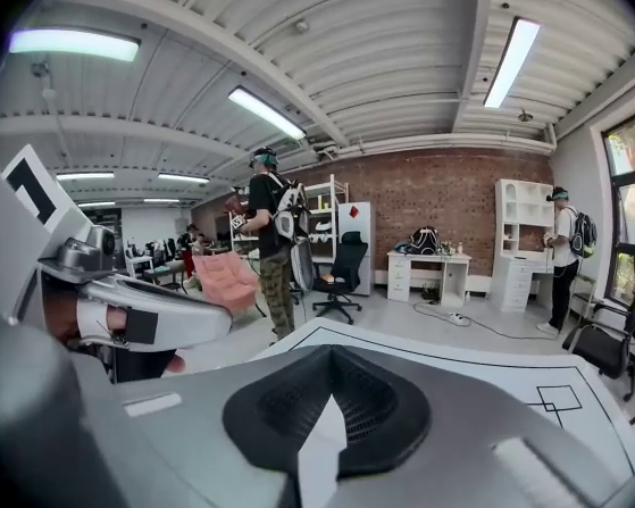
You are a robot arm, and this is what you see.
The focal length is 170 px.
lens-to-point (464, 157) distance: 2.1 m.
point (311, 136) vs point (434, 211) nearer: Point (434, 211).
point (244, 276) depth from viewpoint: 2.2 m.
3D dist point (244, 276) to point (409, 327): 2.1 m.
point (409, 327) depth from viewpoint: 1.7 m.
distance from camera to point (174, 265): 2.5 m.
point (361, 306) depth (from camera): 2.4 m.
